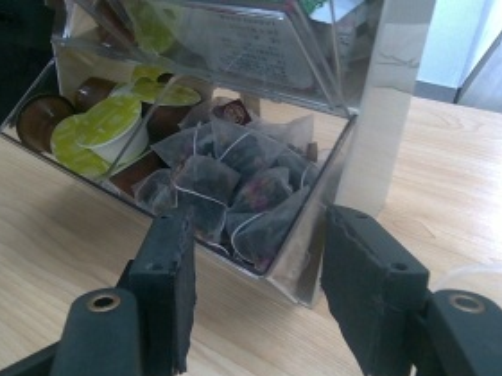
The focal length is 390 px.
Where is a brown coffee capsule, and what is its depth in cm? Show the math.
Pixel: (47, 108)
Edges: (25, 144), (58, 95)
Size in the image = √((58 − 25)² + (144 − 95)²) = 59 px
True size ≈ 4.9 cm
Depth = focal length × true size / size in the image = 390 × 4.9 / 59 = 32.4 cm
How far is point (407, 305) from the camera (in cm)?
7.3
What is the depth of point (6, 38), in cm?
22.1
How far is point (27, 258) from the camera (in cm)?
31.3
